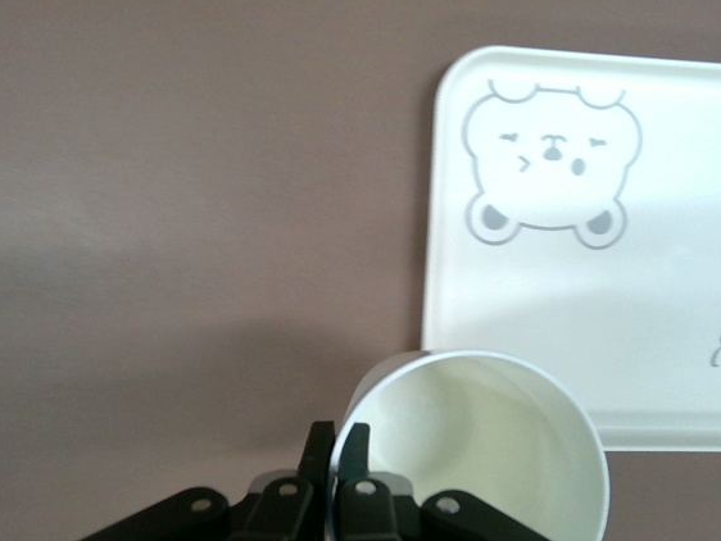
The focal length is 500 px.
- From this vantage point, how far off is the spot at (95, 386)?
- The spot at (95, 386) has a depth from the camera of 10.8 inches.
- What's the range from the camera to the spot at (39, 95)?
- The distance between the lens and the spot at (39, 95) is 10.3 inches.
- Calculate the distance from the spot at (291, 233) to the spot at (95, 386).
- The spot at (95, 386) lies at a distance from the spot at (291, 233) of about 5.4 inches.
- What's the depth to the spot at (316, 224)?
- The distance from the camera to the spot at (316, 224) is 10.8 inches.
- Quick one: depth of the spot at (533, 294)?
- Looking through the camera, the spot at (533, 294) is about 11.1 inches away.
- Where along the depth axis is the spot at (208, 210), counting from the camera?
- In camera coordinates, the spot at (208, 210) has a depth of 10.7 inches.
